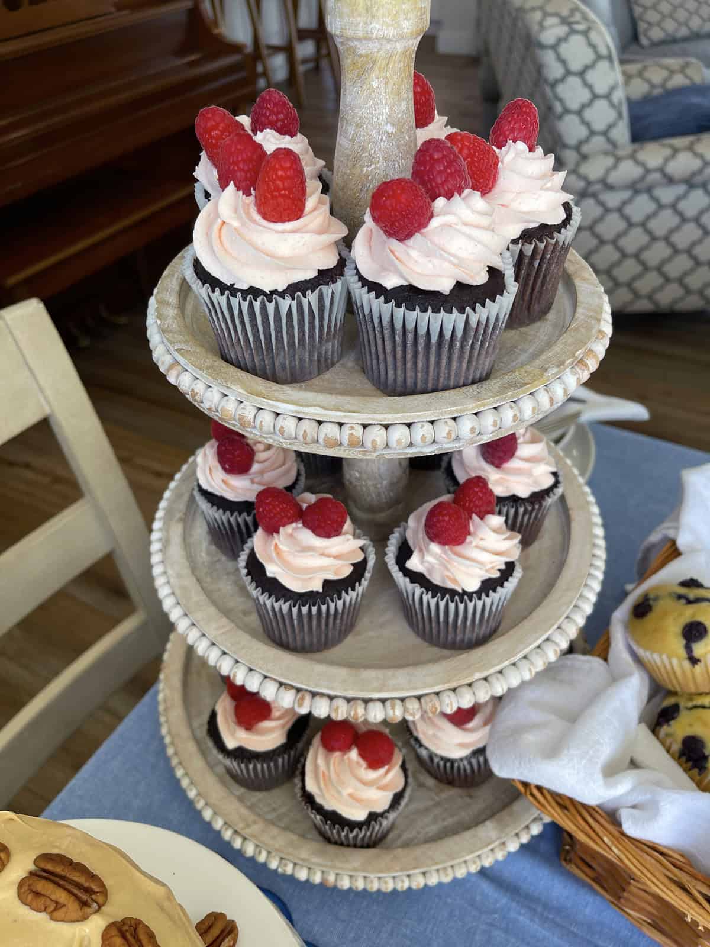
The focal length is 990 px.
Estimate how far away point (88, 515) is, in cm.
61.0
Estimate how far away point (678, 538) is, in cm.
58.3
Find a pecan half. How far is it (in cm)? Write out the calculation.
Location: (63, 888)
Edge pixels: (21, 880), (107, 899)
Size in pixels = √((107 − 21)² + (899 − 880)²) = 88 px
Physical size ≈ 2.8 cm
Depth = focal length × physical size ÷ size in pixels = 990 × 2.8 ÷ 88 = 31.5 cm
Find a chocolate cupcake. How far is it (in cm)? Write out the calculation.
Location: (305, 570)
Edge pixels: (297, 498), (316, 650)
Size in pixels = √((316 − 297)² + (650 − 498)²) = 153 px
Physical size ≈ 7.4 cm
Depth = focal length × physical size ÷ size in pixels = 990 × 7.4 ÷ 153 = 47.9 cm
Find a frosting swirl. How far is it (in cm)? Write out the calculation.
Location: (266, 241)
Edge pixels: (194, 242), (345, 233)
Size in pixels = √((345 − 194)² + (242 − 233)²) = 151 px
Physical size ≈ 6.4 cm
Depth = focal length × physical size ÷ size in pixels = 990 × 6.4 ÷ 151 = 42.0 cm
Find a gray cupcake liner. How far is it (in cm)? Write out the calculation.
Location: (427, 340)
Edge pixels: (361, 342), (499, 336)
Size in pixels = √((499 − 361)² + (342 − 336)²) = 138 px
Physical size ≈ 5.9 cm
Depth = focal length × physical size ÷ size in pixels = 990 × 5.9 ÷ 138 = 42.3 cm
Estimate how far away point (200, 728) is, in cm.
58.9
